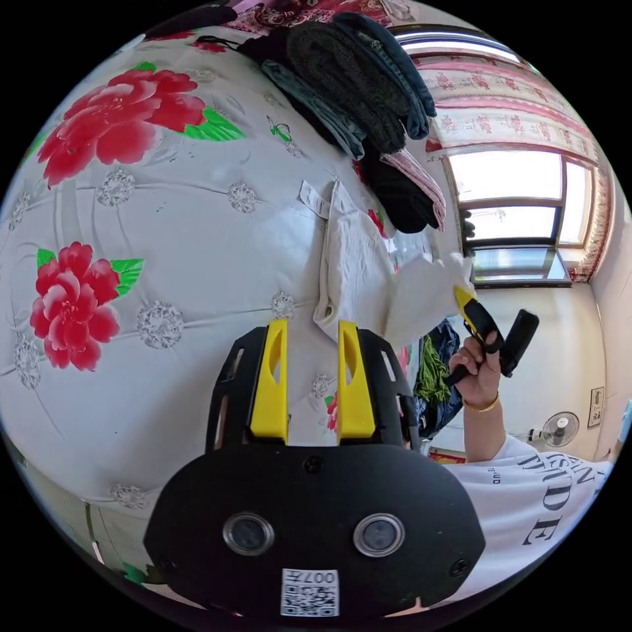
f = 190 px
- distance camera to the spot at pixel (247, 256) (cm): 16.4
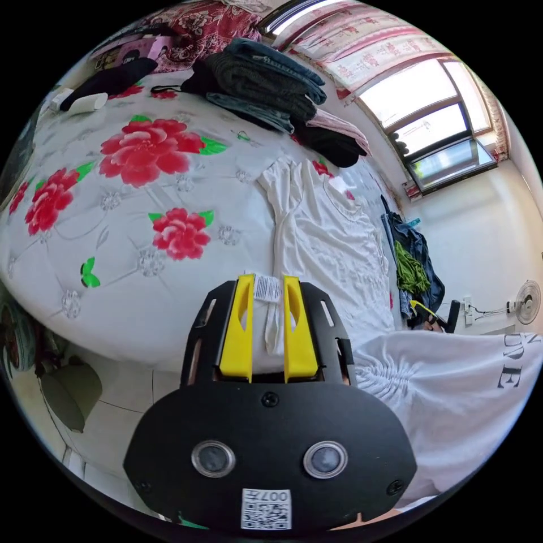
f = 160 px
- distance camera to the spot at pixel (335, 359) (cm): 6.5
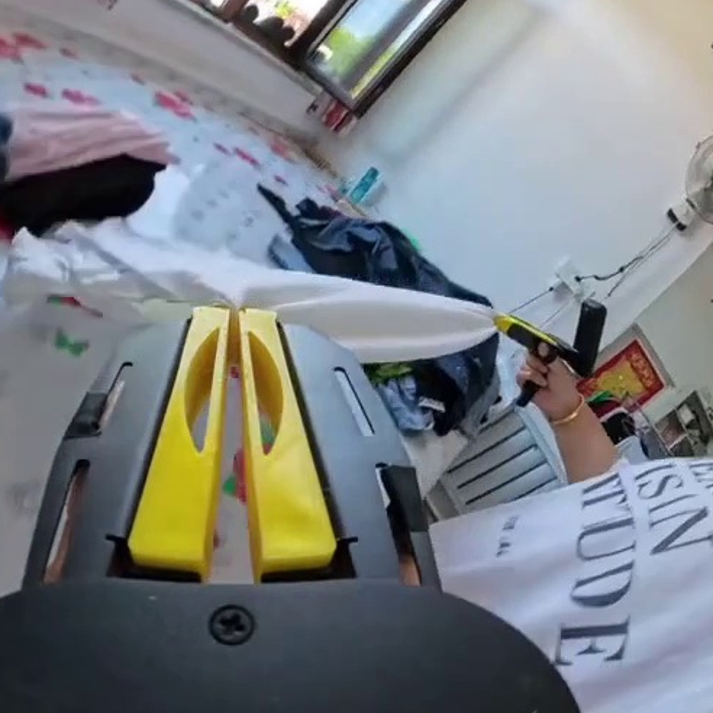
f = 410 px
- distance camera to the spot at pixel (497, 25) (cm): 197.1
